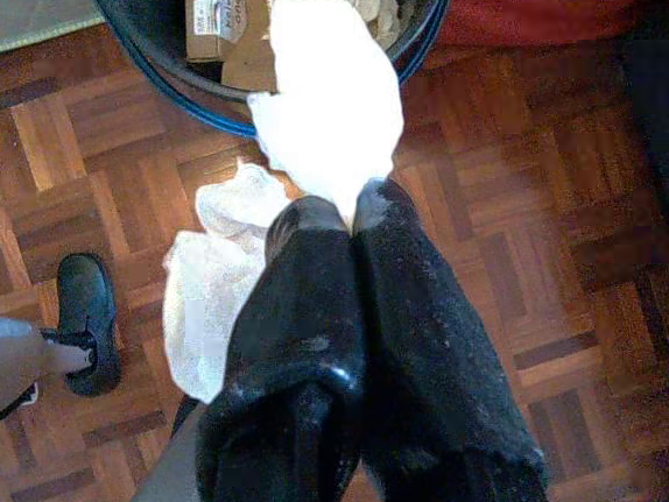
Question: Need the camera-distance difference: pixel (612, 52) minus the crumpled white tissue at (326, 93). Give it in inches. Tell me briefly.
Answer: Pixel (612, 52) sits 20.6 inches further back.

Question: Which is the closer of the two, the black bin at (155, 64) or pixel (339, 183)? Tell me briefly.
Answer: I'd say pixel (339, 183).

Question: What's nearer the camera in this picture, pixel (481, 267) or pixel (342, 172)? Tell me briefly.
Answer: Pixel (342, 172) is closer.

